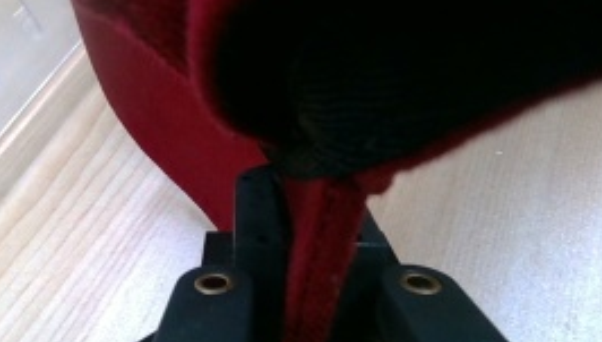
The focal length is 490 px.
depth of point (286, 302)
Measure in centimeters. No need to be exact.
8 centimeters.

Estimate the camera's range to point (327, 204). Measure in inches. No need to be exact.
3 inches.

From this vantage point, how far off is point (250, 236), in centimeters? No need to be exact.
8 centimeters.

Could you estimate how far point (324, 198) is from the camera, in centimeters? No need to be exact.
7 centimeters.

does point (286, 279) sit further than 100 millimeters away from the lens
No.

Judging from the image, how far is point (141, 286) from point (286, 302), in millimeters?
192 millimeters.

